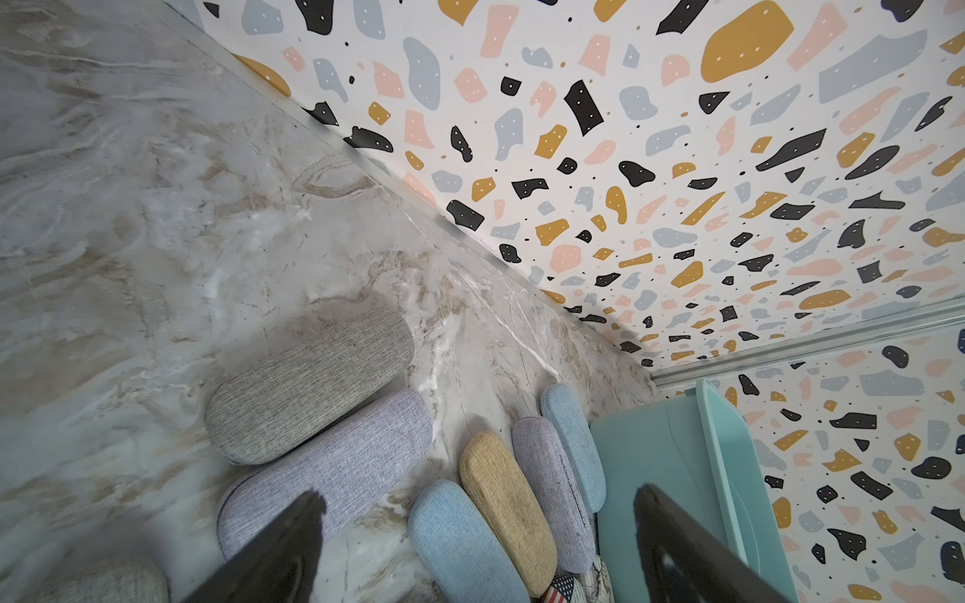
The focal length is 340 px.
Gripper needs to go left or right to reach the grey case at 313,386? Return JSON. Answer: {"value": "left"}
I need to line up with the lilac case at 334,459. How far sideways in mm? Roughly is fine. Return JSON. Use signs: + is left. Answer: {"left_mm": 97}
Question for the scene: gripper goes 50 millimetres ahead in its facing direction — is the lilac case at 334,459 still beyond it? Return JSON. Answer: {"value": true}
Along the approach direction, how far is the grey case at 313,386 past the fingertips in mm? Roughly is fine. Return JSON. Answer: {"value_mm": 128}
